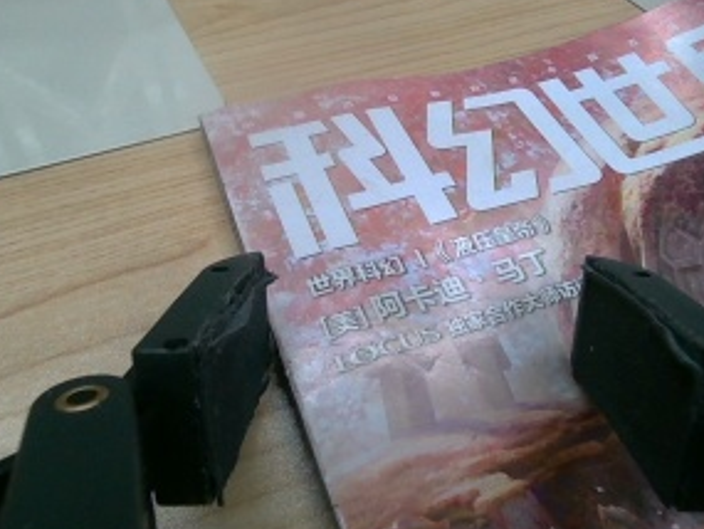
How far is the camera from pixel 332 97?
0.488 feet

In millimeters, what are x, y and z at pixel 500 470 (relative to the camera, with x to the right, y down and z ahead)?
(26, 37, 94)

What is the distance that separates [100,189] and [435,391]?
9.1 cm

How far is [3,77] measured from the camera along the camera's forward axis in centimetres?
14.9

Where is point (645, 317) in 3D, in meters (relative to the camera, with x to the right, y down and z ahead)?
(0.041, 0.007, 0.074)

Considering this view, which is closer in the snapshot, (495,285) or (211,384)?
(211,384)

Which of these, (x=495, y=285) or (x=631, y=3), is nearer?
(x=495, y=285)

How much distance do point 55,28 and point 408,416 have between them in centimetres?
15.6

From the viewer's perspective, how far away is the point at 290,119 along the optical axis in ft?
0.468

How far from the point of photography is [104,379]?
0.220ft

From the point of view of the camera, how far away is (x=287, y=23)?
0.587 ft

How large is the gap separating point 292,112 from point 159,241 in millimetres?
50

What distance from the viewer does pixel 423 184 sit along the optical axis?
132 mm

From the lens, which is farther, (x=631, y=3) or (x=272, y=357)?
(x=631, y=3)

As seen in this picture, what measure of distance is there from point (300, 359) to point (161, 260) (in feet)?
0.131

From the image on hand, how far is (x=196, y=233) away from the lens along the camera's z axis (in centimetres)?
12.4

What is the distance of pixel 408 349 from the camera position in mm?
107

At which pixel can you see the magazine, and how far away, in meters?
(539, 275), 0.110 meters
